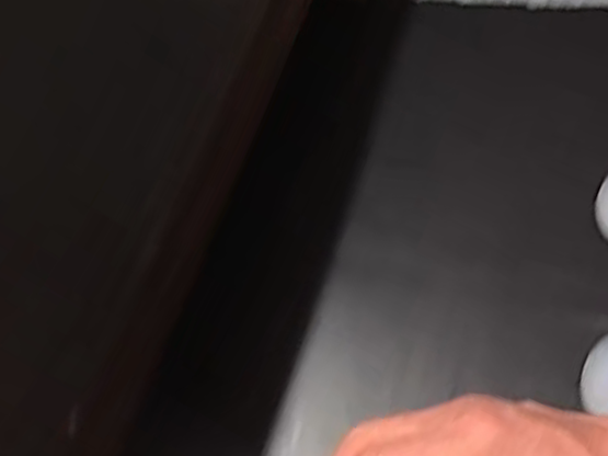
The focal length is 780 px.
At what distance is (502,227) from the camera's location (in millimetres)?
487

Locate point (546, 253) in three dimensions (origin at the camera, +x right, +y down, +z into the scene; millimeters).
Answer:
(147, 16, 466)

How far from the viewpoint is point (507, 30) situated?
1.892 ft

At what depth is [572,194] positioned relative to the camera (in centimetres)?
48.7

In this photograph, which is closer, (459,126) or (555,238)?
(555,238)

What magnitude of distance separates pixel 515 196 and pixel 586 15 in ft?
0.562

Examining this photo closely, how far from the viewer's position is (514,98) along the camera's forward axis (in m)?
0.542

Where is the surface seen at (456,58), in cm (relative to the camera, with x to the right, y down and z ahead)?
(11.3, -12.6, 57.2)

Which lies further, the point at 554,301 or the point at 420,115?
the point at 420,115

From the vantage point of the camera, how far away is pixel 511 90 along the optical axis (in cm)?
54.5

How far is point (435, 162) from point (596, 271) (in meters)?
0.134

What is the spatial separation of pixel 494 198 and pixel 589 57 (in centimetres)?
13.7

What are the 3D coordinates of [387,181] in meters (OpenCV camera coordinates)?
(0.057, -0.032, 0.525)

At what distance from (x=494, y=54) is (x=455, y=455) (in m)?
0.356

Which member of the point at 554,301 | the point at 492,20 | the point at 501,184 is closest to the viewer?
the point at 554,301

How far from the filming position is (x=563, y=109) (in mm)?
529

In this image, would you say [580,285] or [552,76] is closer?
[580,285]

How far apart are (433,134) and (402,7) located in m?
0.132

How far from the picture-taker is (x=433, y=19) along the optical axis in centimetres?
60.1

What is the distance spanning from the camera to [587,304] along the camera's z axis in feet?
1.412

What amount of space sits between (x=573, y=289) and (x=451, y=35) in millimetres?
238

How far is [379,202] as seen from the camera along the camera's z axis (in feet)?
1.683

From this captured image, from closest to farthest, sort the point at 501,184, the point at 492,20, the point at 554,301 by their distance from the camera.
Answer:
the point at 554,301
the point at 501,184
the point at 492,20
